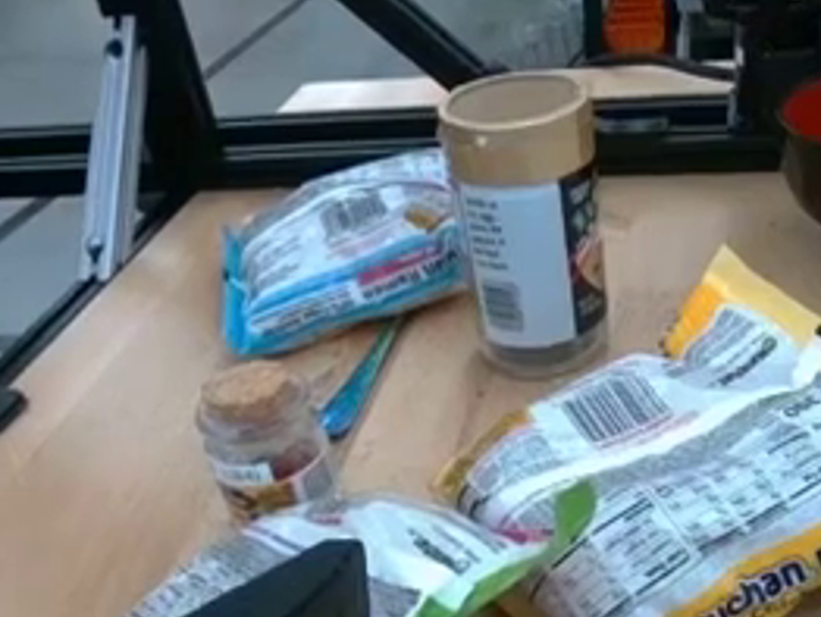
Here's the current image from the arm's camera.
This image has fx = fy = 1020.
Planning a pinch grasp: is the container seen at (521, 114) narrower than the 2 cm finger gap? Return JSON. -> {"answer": false}
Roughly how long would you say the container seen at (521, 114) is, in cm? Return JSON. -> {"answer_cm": 11.8}
